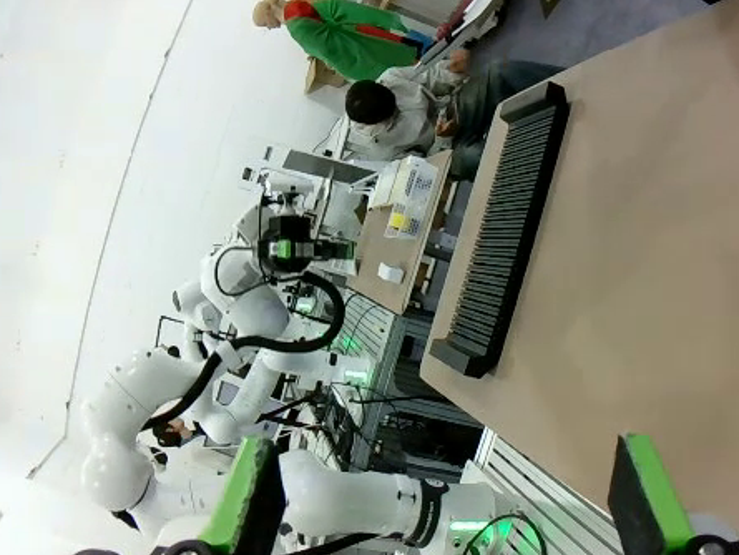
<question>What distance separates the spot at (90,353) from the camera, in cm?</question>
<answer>504.8 centimetres</answer>
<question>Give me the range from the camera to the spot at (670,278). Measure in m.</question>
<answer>0.565 metres</answer>
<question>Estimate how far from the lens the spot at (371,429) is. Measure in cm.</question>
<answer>210.6 centimetres</answer>
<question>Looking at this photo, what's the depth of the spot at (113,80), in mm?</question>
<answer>4838 millimetres</answer>
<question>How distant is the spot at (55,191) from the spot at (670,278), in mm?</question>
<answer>5302 millimetres</answer>
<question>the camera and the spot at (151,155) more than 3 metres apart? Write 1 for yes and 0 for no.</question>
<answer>1</answer>
